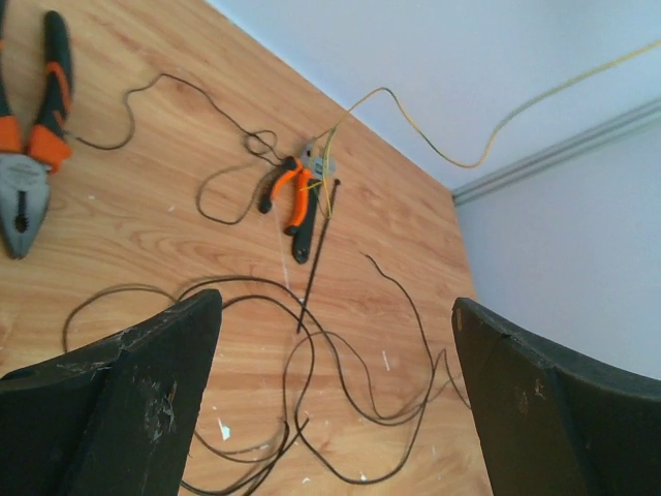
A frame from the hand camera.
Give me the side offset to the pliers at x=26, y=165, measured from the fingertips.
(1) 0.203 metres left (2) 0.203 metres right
1

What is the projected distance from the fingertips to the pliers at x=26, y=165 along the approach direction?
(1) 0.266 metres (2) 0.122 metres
2

